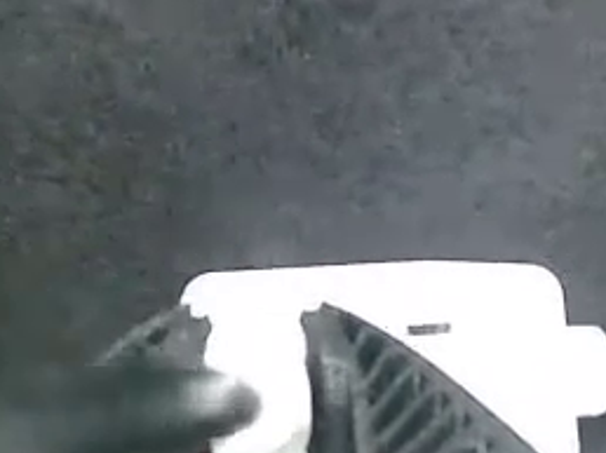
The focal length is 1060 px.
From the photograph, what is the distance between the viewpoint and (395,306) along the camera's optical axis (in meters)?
0.140

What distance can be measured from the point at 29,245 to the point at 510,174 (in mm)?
71

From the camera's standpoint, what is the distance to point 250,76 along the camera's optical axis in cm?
15.7

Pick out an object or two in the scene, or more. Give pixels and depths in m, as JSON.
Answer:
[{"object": "socket", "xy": [454, 339], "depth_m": 0.139}]

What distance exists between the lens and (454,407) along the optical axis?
110 millimetres

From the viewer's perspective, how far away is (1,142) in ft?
0.494

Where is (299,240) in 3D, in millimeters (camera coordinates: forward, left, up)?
(155, 1, -2)

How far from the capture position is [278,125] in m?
0.156

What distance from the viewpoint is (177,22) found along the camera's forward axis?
156 millimetres

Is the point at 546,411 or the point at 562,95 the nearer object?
the point at 546,411

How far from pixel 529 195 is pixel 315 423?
5.5cm

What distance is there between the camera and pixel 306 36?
0.520ft

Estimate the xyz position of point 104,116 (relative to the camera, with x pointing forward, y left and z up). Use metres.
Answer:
(0.153, 0.028, 0.016)

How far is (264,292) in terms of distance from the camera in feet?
0.456

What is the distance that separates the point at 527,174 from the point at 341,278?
1.45 inches

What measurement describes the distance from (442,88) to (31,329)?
0.069 m

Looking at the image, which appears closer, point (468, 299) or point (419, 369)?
point (419, 369)

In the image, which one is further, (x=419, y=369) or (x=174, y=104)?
(x=174, y=104)
